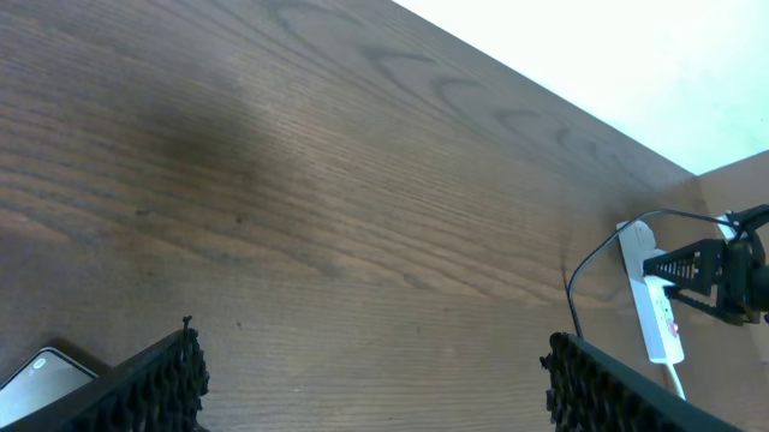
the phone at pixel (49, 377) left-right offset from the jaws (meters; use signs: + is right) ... -0.172
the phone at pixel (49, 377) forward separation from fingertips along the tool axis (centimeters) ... 7.0
